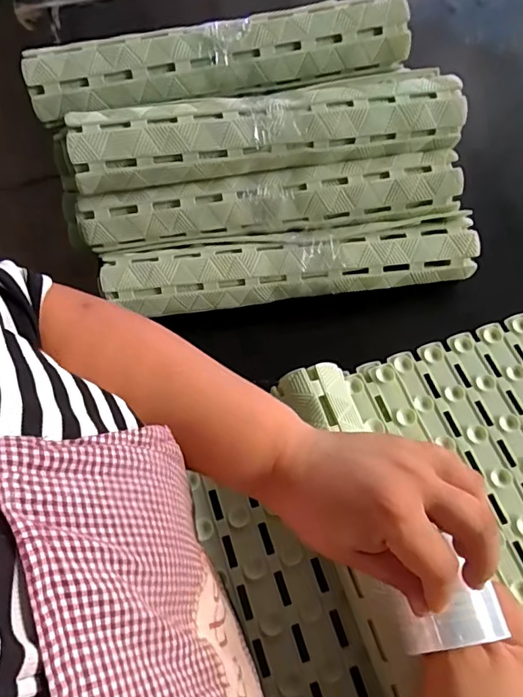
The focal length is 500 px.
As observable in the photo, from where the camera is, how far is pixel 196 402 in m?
0.317

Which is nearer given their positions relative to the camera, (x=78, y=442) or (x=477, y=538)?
(x=78, y=442)

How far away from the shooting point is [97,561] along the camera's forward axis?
0.201 metres

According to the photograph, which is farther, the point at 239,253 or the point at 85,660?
the point at 239,253

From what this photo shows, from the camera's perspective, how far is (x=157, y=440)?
0.276 m

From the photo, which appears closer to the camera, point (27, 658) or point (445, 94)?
point (27, 658)

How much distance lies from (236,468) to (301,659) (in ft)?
0.704

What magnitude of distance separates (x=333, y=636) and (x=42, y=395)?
330 millimetres

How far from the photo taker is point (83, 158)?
476 mm

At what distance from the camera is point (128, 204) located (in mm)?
525

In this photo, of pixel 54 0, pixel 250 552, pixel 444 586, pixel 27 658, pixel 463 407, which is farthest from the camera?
pixel 54 0

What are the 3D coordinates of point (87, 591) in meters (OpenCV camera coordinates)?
(-0.066, 0.093, 0.189)

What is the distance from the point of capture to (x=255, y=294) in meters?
0.545

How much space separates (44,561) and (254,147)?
1.385 feet

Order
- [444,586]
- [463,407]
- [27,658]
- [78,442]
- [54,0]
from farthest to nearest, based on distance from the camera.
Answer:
[54,0]
[463,407]
[444,586]
[78,442]
[27,658]

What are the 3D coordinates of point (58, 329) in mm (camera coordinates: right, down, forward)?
(-124, -11, 306)

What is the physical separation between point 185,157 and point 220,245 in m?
0.095

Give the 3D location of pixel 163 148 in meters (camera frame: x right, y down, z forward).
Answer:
(-0.094, -0.190, 0.483)

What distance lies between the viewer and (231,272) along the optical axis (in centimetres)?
53.0

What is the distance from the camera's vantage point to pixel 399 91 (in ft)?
1.702

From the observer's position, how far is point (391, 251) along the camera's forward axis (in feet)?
1.777

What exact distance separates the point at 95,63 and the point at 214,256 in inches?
8.62

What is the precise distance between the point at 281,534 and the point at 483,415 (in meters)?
0.234
